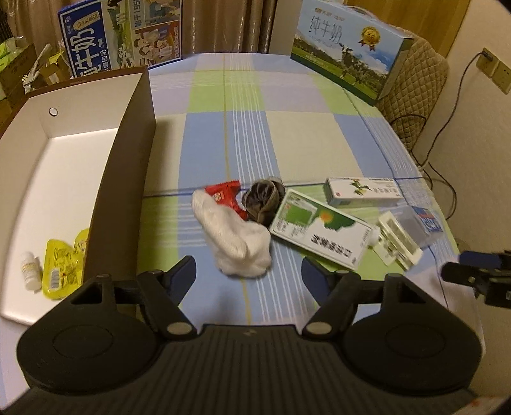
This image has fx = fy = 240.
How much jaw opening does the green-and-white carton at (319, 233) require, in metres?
About 0.055m.
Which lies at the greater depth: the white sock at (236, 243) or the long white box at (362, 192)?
The long white box.
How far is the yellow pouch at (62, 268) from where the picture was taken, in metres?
About 0.213m.
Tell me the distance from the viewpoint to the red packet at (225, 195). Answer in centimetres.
About 29.1cm.
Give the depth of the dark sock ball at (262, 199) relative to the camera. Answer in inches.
About 10.5in.
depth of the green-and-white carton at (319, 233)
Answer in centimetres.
About 25.7cm.
